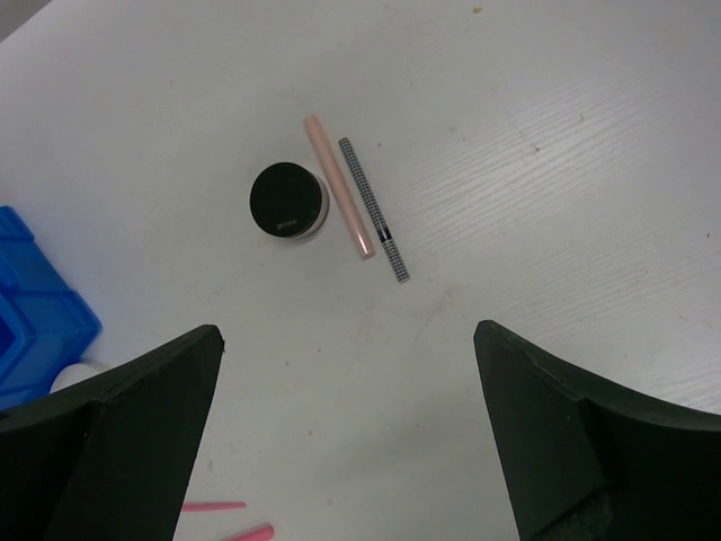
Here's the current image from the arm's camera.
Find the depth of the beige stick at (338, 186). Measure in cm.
37.3 centimeters
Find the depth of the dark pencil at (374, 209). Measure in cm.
36.7 centimeters
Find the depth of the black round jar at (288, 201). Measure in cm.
36.1 centimeters
